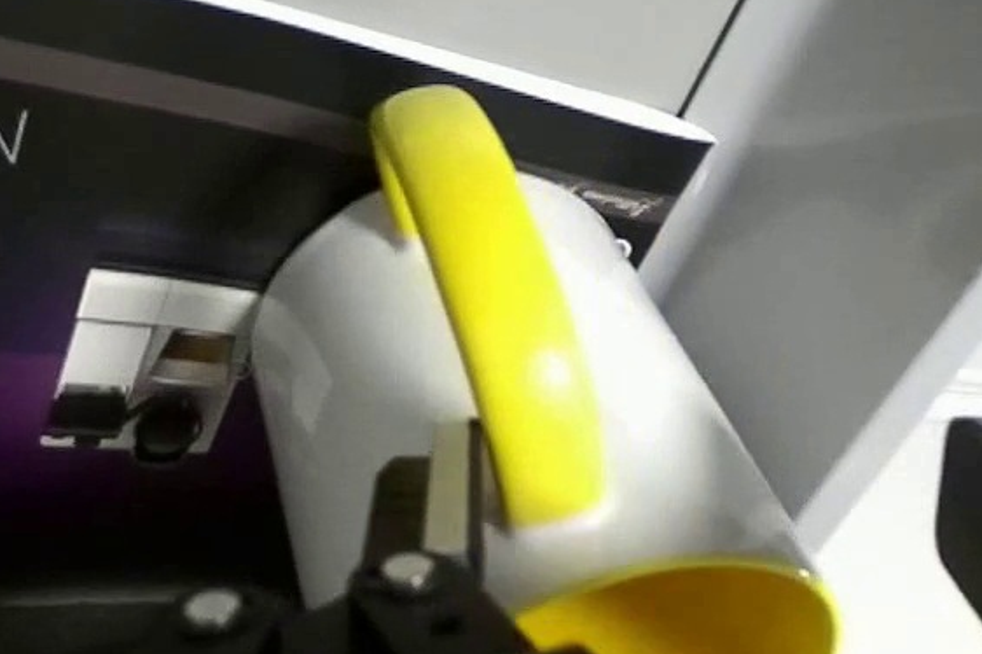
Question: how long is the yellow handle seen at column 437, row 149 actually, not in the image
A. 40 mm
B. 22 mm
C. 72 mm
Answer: C. 72 mm

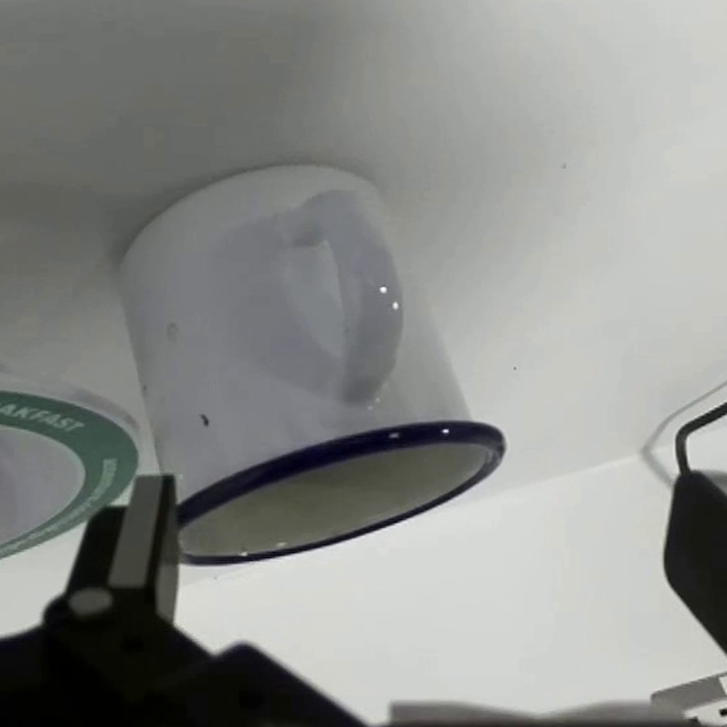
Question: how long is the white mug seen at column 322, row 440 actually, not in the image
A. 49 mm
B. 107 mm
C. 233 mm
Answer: B. 107 mm

